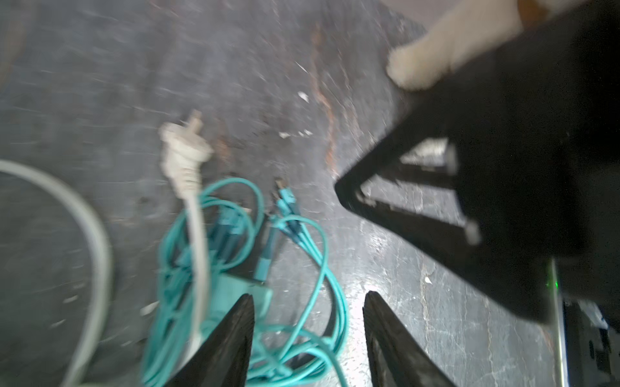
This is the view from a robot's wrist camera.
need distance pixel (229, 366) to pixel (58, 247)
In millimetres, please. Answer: ~166 mm
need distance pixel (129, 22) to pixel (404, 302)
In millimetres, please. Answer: ~347 mm
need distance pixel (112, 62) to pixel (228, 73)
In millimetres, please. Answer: ~94 mm
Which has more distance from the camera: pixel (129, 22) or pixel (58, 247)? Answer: pixel (129, 22)
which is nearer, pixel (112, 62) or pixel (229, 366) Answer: pixel (229, 366)
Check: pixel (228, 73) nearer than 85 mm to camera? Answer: no
